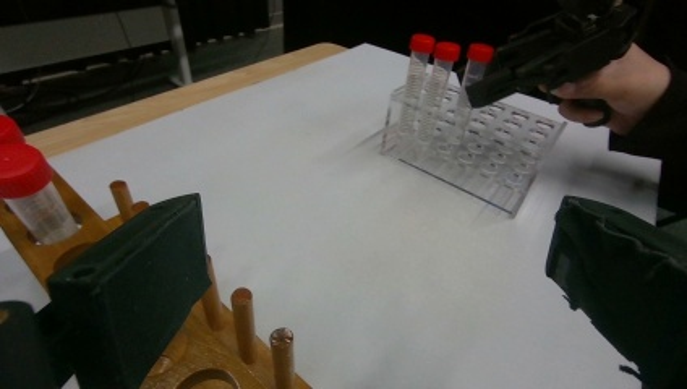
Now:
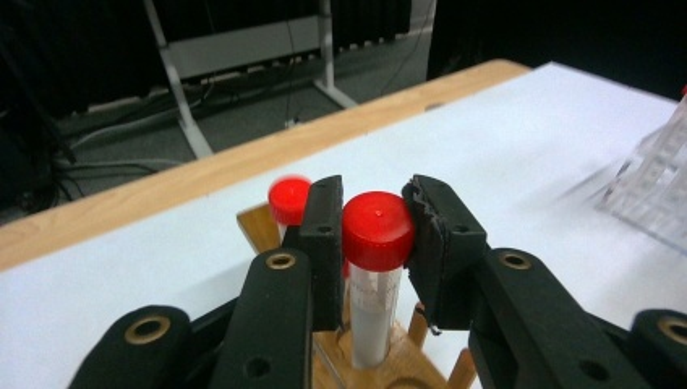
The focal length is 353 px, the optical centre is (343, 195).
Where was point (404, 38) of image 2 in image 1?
[264, 32]
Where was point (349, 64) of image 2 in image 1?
[208, 58]
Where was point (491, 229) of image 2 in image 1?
[290, 179]
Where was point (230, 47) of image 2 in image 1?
[53, 39]
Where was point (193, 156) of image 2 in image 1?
hidden
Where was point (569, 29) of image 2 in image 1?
[396, 20]
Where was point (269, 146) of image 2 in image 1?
[73, 130]
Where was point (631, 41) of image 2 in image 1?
[440, 30]
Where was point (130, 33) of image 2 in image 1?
out of view
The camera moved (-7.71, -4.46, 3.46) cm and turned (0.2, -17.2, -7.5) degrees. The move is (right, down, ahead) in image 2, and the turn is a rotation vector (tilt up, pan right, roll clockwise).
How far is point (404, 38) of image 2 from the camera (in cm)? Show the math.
Match in image 1: (264, 32)
Lens distortion: small
Corrected for the turn = (264, 32) rotated by (-0.2, 17.2, 7.5) degrees = (393, 34)
Shift in x = 393 - 404 = -11 px
Pixels from centre = 393 - 343 = 50 px
Depth = (focal length * move right - pixels from centre * move ahead) / shift = (353 * (-7.71) - 50 * 3.46) / (-11) = (-2721.63 - 173) / (-11) = -2894.63 / (-11) = 263.1 cm
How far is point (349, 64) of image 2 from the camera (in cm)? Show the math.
Match in image 1: (208, 58)
Lens distortion: small
Corrected for the turn = (208, 58) rotated by (-0.2, 17.2, 7.5) degrees = (337, 58)
Shift in x = 337 - 349 = -12 px
Pixels from centre = 337 - 343 = -6 px
Depth = (focal length * move right - pixels from centre * move ahead) / shift = (353 * (-7.71) - (-6) * 3.46) / (-12) = (-2721.63 - (-20.76)) / (-12) = -2700.87 / (-12) = 225.1 cm
